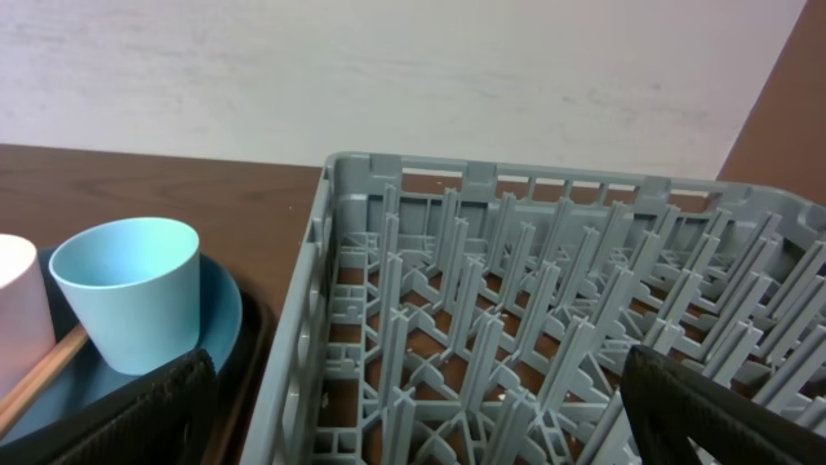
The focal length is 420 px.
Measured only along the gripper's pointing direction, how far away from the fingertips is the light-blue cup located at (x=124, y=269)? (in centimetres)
16.9 cm.
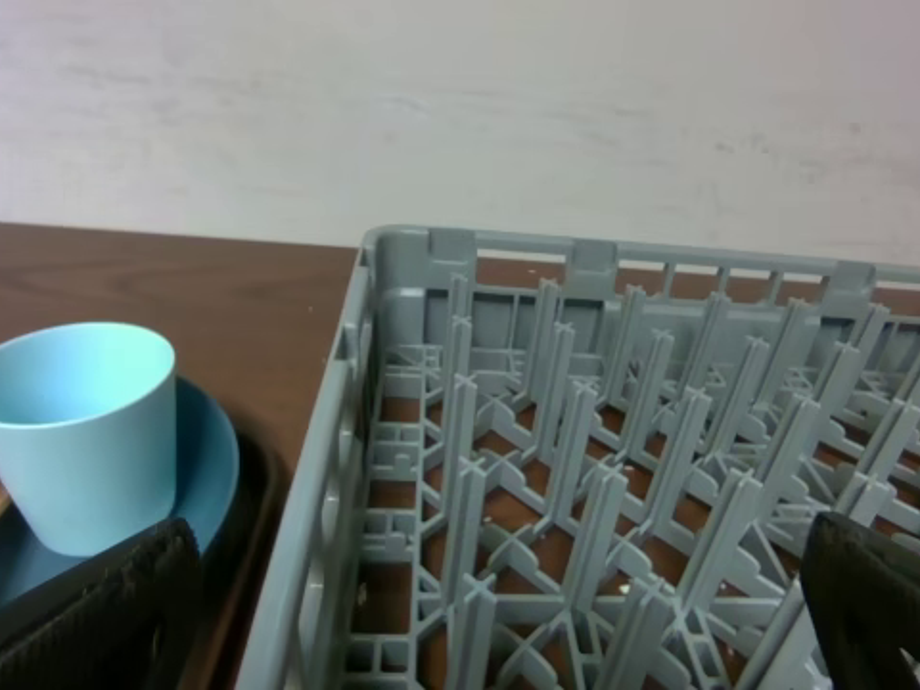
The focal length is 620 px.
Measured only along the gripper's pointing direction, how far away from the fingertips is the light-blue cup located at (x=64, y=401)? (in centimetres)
16.9 cm.
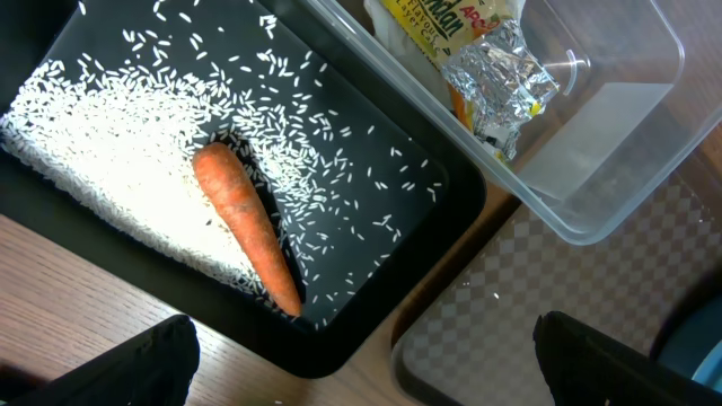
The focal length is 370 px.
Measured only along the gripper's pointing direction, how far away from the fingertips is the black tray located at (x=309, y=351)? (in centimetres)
12.9 cm.
